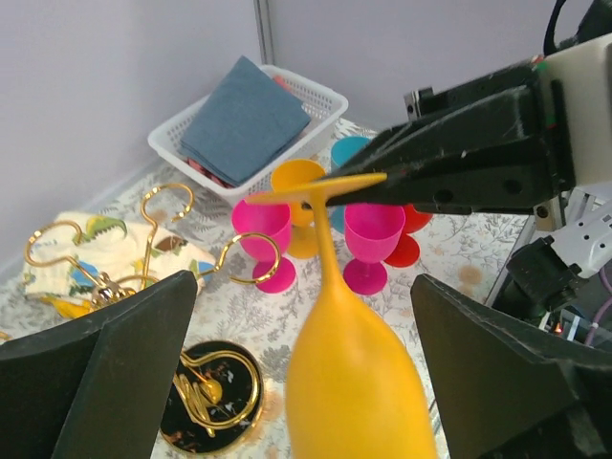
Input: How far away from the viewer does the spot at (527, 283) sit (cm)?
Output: 49.0 cm.
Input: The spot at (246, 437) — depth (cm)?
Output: 48.6 cm.
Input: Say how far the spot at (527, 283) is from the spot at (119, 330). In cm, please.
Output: 52.5 cm.
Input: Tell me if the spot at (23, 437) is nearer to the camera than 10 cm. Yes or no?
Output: Yes.
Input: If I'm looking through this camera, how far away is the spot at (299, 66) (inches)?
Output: 37.4 in.
